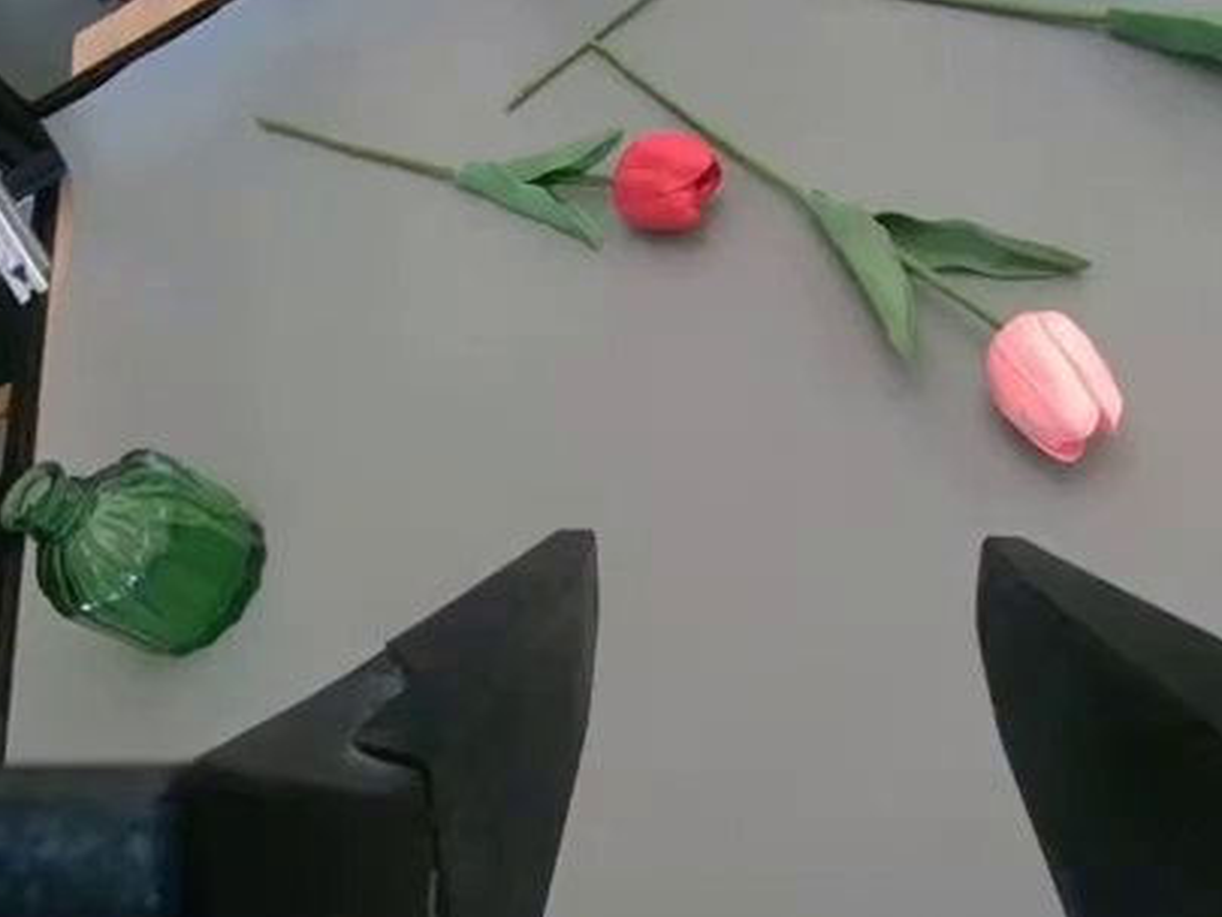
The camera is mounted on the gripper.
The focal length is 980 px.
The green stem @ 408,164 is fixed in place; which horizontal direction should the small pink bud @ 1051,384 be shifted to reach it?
Left.
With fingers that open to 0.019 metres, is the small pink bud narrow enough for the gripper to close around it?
Nope.
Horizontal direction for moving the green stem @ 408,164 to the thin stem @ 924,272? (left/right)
Right.
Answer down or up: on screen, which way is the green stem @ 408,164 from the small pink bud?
Up.
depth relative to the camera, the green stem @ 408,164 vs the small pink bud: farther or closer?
Farther.
